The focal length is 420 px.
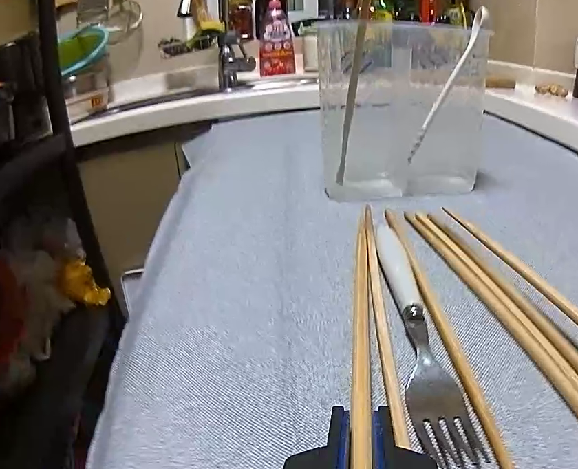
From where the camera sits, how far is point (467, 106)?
0.345 metres

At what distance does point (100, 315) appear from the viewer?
2.750 feet

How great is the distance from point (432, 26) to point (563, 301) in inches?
9.40

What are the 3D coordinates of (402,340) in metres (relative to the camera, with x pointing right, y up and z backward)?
(0.054, -0.050, -0.192)

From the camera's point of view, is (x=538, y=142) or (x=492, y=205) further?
(x=538, y=142)

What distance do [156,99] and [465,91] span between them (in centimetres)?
104.2

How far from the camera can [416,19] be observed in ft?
3.747

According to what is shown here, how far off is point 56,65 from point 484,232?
0.784 metres

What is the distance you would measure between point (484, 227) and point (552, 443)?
0.201m

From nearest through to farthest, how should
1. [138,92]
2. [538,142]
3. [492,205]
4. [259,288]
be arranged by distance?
[259,288] → [492,205] → [538,142] → [138,92]

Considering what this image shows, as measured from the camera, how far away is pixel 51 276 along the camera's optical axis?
0.801 metres

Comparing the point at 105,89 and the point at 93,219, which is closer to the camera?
the point at 93,219

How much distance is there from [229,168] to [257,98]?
0.338 meters

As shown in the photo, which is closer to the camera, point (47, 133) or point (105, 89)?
point (47, 133)

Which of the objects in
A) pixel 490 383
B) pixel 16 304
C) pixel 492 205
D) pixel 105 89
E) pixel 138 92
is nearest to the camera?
pixel 490 383

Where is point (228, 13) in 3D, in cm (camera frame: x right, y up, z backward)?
(-19.9, 65.7, -112.5)

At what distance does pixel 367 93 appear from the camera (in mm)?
332

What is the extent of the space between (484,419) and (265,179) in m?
0.339

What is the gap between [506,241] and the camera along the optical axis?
0.905ft

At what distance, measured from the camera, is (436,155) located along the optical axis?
36.1cm

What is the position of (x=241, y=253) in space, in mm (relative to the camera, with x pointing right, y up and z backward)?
(-33, -12, -291)

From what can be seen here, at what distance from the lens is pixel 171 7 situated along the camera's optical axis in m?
1.178

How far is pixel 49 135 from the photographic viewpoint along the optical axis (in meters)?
0.730
